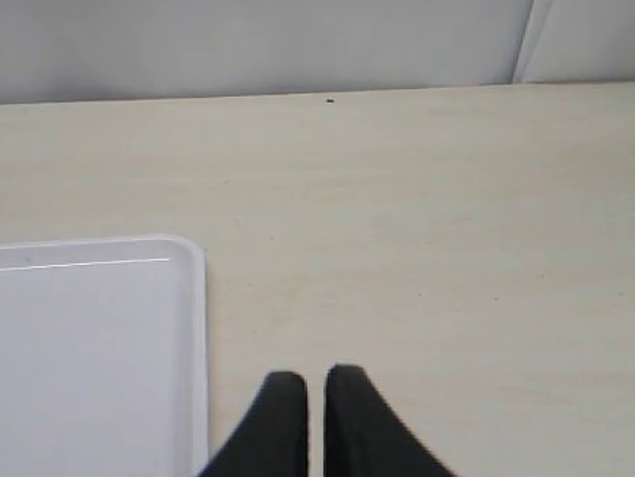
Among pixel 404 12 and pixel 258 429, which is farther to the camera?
pixel 404 12

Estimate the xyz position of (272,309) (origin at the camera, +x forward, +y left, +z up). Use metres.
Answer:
(0.439, 0.027, -0.044)

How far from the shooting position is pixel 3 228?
50.5 centimetres

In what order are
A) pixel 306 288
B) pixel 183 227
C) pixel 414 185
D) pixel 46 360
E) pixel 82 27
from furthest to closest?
pixel 82 27, pixel 414 185, pixel 183 227, pixel 306 288, pixel 46 360

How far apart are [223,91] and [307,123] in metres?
0.109

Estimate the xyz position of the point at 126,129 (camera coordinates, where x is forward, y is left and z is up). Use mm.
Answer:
(644, 171, 98)

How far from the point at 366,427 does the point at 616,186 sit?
1.769 feet

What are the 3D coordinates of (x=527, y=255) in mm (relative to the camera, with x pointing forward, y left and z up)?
(496, -142, -12)

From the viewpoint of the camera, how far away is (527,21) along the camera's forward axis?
712 mm

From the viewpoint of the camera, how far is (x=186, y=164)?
1.940ft

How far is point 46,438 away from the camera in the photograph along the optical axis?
35.5 cm

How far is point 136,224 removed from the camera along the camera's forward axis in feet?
1.687

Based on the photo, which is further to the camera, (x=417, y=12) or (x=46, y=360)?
(x=417, y=12)

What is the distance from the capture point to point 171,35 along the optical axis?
0.681 metres

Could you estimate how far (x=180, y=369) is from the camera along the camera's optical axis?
394mm

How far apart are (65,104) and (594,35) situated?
0.516 meters

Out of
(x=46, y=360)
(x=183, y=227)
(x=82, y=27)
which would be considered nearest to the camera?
(x=46, y=360)

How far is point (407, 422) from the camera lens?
0.368 meters

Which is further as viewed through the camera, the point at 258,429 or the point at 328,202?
the point at 328,202

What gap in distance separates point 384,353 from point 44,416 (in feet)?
0.608

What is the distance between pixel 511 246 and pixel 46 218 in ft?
1.087

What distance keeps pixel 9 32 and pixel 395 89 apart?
0.371 m

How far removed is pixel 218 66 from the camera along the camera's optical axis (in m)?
0.703
